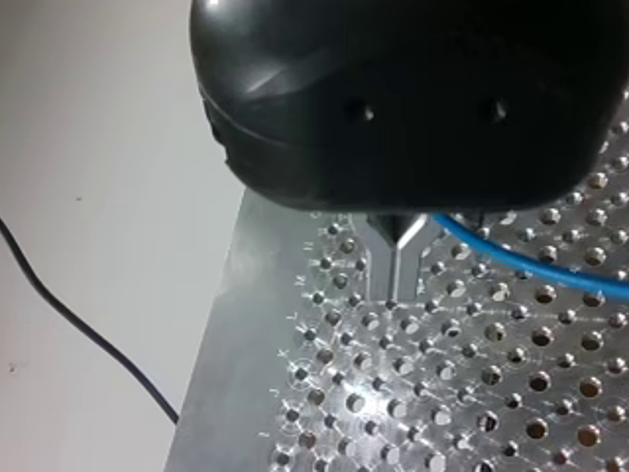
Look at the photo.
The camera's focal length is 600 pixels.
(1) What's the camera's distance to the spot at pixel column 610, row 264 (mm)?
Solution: 261mm.
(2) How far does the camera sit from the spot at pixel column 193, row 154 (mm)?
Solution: Somewhere near 1445mm.
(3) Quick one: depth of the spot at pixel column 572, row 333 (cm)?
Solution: About 25.4cm.
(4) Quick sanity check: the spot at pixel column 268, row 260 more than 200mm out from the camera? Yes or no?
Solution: Yes
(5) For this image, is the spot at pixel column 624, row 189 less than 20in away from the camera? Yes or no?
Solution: Yes
